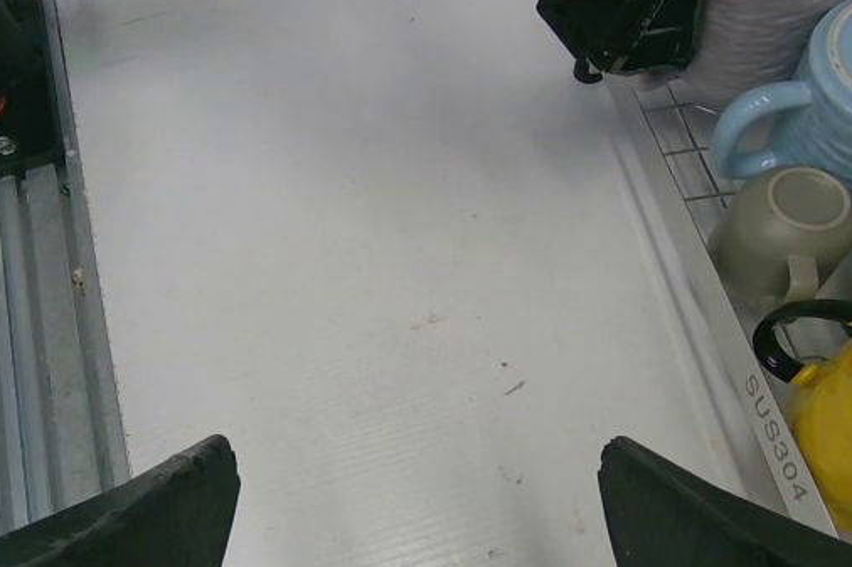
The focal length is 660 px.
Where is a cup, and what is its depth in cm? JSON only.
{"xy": [787, 231], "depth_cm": 32.0}
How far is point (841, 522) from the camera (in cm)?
29.9
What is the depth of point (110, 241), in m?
0.448
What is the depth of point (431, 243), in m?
0.437
